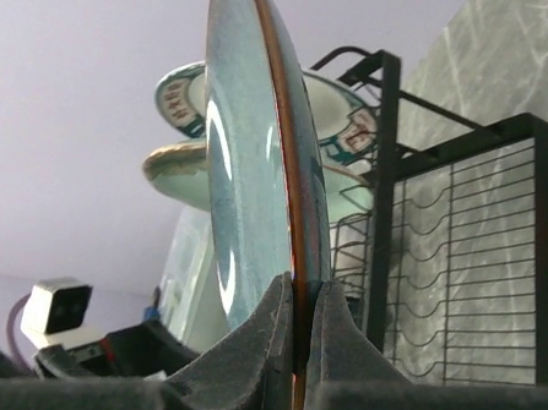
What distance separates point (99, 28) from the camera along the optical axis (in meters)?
0.744

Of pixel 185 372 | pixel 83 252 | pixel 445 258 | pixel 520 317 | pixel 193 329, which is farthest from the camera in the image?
pixel 83 252

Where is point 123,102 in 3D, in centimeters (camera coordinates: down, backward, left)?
(-15.4, -83.0, 22.4)

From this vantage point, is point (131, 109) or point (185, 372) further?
point (131, 109)

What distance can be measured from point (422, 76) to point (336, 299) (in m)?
0.730

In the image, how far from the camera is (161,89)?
457mm

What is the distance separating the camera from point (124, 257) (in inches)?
43.11

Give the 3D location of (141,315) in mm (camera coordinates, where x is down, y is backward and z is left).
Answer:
(235, -1159, 279)

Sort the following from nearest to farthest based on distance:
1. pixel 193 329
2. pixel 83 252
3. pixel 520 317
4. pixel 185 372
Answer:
pixel 185 372, pixel 520 317, pixel 193 329, pixel 83 252

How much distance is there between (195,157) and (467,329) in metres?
0.370

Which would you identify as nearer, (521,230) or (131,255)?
(521,230)

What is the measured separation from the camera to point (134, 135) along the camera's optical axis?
2.878 feet

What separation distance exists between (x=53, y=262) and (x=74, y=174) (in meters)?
0.252

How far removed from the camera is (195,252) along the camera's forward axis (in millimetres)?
858

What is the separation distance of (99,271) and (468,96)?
2.619ft

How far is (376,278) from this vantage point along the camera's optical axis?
1.238 feet

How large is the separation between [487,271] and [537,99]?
205mm

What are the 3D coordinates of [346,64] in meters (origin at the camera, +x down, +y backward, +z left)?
(-0.214, -0.807, -0.111)

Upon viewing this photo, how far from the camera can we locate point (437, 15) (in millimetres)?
763

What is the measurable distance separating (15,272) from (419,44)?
34.43 inches

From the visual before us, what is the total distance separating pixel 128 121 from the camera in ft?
2.815

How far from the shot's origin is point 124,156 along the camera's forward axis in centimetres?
90.7

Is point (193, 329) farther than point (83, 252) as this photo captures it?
No
